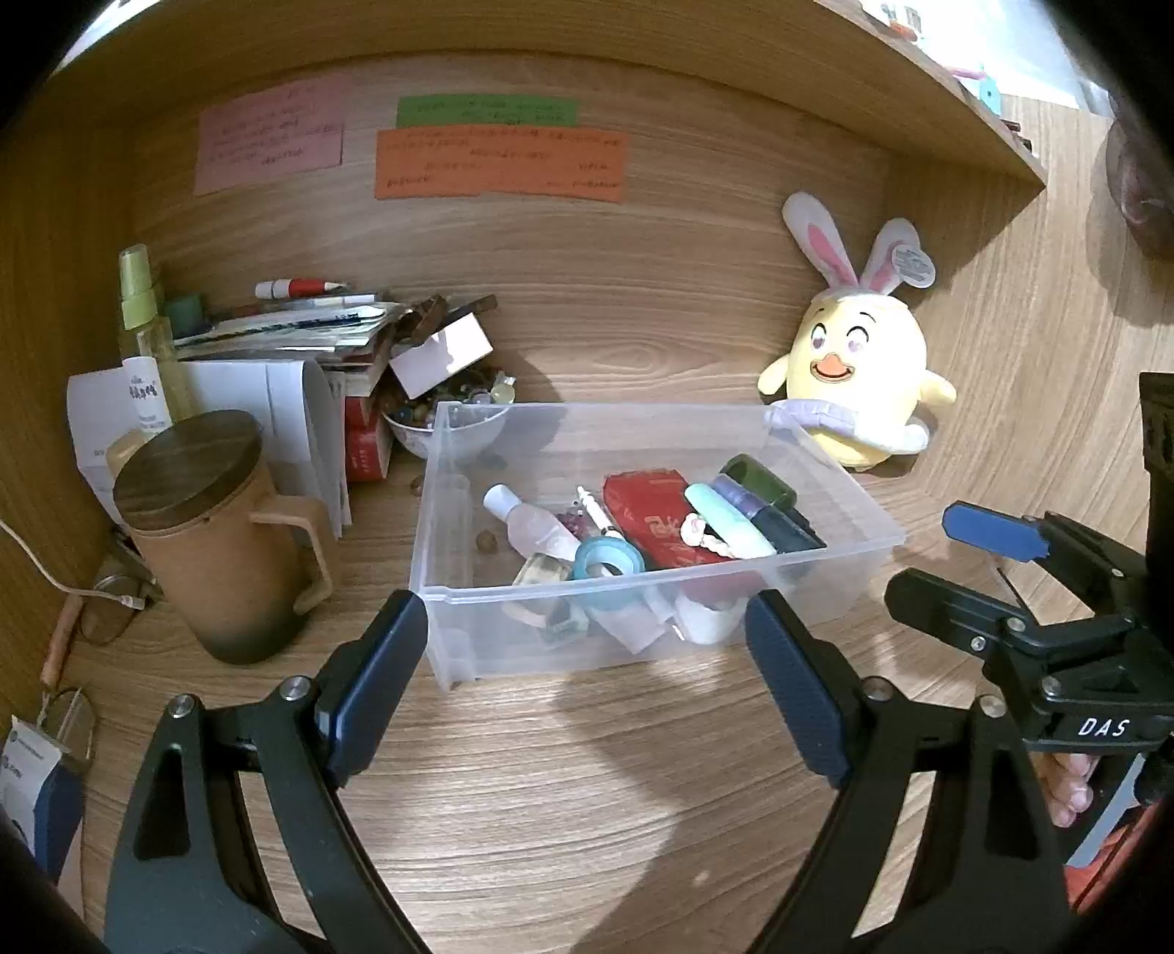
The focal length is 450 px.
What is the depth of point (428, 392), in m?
0.328
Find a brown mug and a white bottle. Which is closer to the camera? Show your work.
Brown mug: pixel (202, 508), depth: about 13.7 cm
White bottle: pixel (532, 528), depth: about 28.3 cm
Comparison: 13.7 < 28.3
Closer: brown mug
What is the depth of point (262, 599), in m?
0.178
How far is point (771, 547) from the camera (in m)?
0.252
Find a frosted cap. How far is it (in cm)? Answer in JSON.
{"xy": [499, 501], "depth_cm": 29.5}
